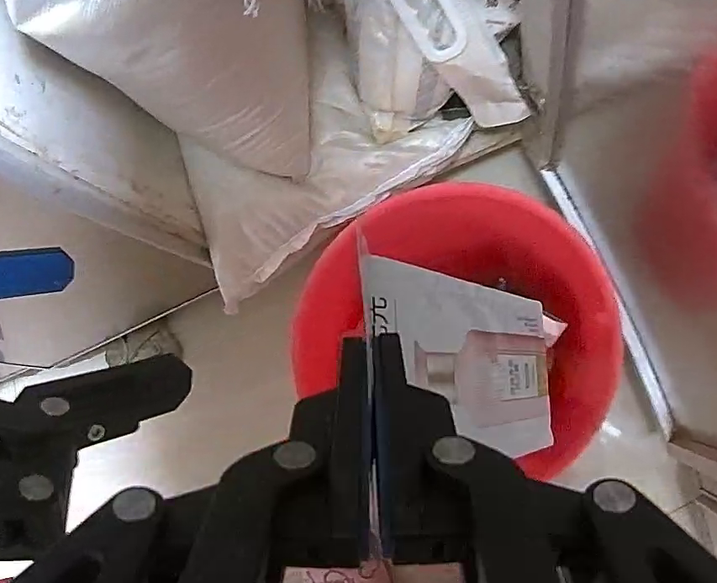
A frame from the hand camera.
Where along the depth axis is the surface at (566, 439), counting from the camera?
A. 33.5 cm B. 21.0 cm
A.
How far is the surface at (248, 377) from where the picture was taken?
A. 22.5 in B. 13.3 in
A.
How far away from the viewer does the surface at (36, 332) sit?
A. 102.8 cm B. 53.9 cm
B.
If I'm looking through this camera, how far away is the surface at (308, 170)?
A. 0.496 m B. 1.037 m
A.
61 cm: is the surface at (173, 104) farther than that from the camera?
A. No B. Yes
A.
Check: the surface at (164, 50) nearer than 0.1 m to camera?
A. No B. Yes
A.
